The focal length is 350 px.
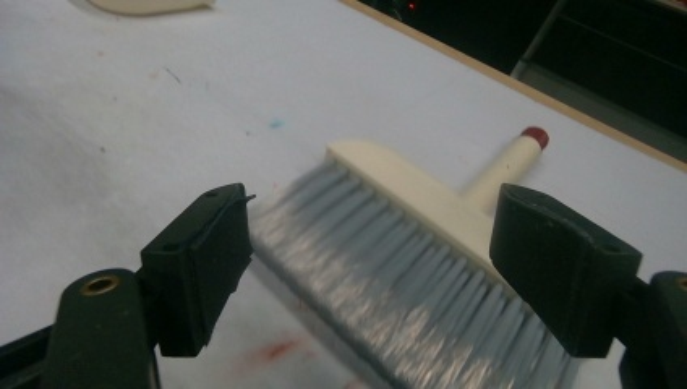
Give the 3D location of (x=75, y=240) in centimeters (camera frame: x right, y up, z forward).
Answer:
(-11.2, -1.9, 14.7)

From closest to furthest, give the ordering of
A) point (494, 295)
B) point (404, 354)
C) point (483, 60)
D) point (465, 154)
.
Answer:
point (404, 354), point (494, 295), point (465, 154), point (483, 60)

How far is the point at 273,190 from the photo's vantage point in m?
0.194

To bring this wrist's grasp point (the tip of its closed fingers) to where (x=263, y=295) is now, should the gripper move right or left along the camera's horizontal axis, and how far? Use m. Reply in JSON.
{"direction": "left", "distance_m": 0.043}

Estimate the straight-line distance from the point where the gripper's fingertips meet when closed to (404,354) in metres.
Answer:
0.063

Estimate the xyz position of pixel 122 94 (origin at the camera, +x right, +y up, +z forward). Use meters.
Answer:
(-0.139, 0.064, 0.221)

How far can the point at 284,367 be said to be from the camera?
132 mm

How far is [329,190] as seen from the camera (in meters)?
0.187

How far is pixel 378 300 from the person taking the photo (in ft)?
0.503

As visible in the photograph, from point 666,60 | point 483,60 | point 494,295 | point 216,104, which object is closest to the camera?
point 494,295

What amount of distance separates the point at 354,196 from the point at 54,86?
0.194 meters

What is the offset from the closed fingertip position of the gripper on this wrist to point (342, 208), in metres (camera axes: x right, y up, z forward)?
(-0.009, 0.002, 0.067)

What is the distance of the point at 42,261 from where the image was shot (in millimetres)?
138

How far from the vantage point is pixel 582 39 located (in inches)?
51.78

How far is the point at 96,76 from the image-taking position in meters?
0.228

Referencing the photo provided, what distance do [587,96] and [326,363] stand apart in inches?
65.47

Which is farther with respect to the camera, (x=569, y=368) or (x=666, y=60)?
(x=666, y=60)

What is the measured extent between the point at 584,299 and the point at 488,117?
0.929ft

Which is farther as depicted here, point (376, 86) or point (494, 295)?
point (376, 86)

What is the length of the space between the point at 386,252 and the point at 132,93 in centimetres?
19.0

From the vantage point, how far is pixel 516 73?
150.7cm

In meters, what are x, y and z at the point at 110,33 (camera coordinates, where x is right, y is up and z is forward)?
(-0.179, 0.126, 0.270)

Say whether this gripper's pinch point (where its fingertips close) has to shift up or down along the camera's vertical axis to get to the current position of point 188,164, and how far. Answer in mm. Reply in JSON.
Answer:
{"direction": "up", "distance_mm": 25}

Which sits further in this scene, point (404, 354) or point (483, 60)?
point (483, 60)

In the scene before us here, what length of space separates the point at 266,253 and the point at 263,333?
0.036 m

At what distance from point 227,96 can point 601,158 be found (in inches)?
12.94

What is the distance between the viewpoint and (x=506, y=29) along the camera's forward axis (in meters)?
1.505
